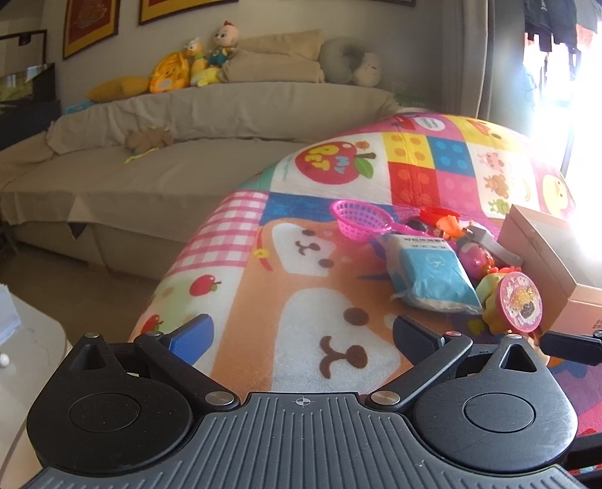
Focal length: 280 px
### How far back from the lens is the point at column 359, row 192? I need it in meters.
0.457 meters

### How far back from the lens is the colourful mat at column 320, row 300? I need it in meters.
0.254 meters

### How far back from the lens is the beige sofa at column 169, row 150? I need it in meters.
1.005 meters

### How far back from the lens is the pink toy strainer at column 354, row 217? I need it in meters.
0.375 meters

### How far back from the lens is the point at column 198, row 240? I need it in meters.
0.338 meters

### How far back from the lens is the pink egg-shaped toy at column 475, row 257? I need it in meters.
0.267 meters

